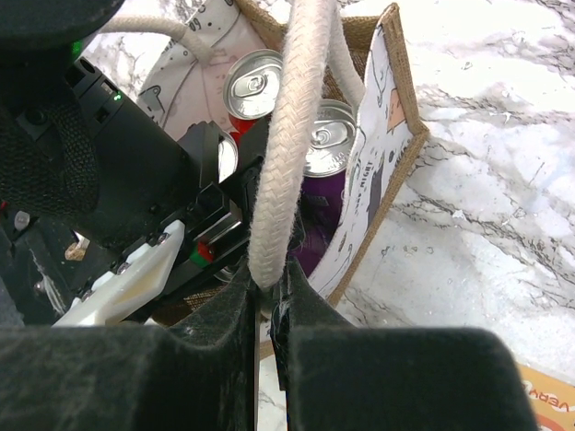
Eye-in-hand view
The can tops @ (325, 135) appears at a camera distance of 22.8 centimeters.
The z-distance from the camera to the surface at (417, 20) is 34.1 centimeters.
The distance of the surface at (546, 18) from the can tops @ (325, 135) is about 23.4 centimeters.
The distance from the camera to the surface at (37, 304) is 45.2 centimeters.
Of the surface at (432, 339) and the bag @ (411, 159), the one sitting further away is the bag @ (411, 159).
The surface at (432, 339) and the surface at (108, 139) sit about 13.3 centimeters from each other.
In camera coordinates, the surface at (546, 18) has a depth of 29.9 centimeters.
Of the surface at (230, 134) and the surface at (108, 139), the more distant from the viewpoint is the surface at (230, 134).
